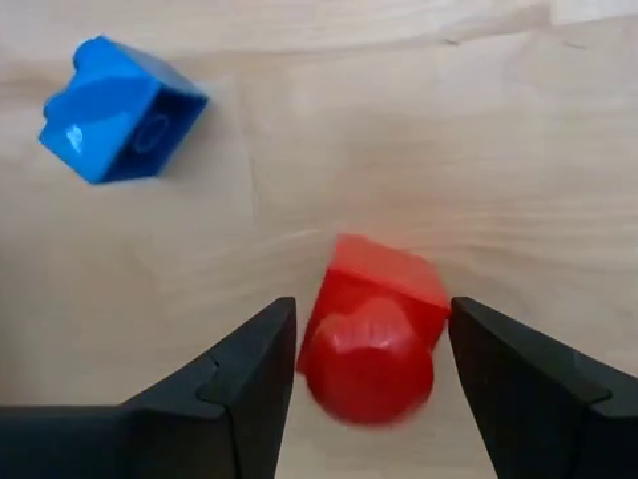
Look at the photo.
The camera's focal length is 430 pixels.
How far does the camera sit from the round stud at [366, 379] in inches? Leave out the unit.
3.5

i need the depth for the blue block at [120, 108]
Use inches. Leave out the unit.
4.3

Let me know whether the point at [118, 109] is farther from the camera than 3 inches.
Yes

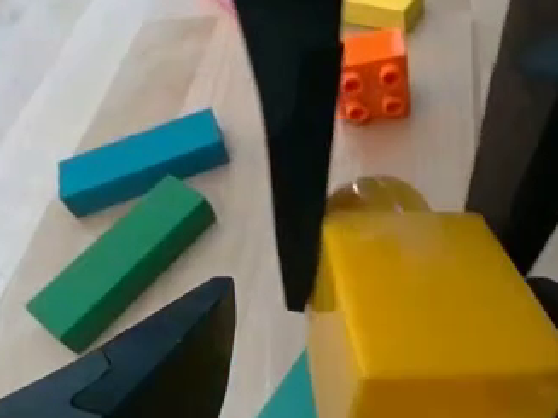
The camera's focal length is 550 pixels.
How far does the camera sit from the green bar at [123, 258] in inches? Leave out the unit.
8.4

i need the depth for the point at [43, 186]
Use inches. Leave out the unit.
10.5

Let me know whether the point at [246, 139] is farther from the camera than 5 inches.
Yes

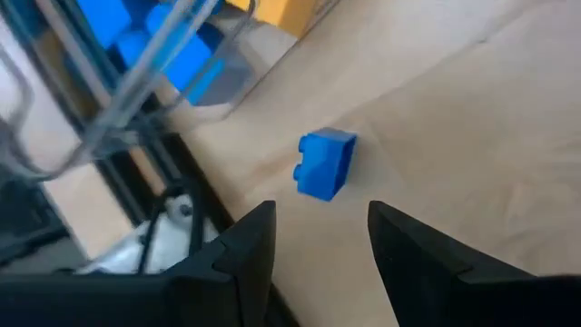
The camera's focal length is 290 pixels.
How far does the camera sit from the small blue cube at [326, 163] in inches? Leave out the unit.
5.9

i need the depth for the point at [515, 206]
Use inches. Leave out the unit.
5.7

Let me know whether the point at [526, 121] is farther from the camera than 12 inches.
No

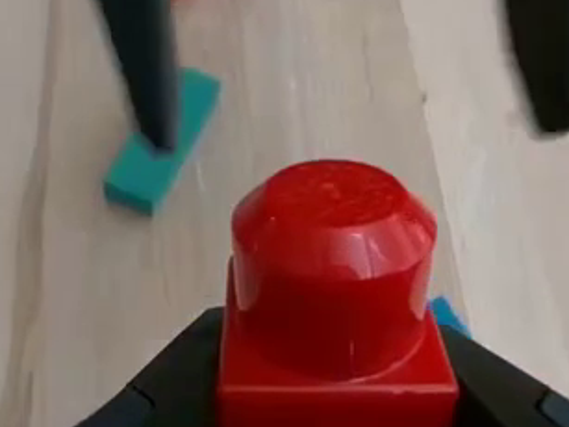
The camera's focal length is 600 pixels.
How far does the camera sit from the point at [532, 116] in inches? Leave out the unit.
3.4

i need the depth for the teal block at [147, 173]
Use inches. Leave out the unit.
10.1

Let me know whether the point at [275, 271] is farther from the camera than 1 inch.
Yes

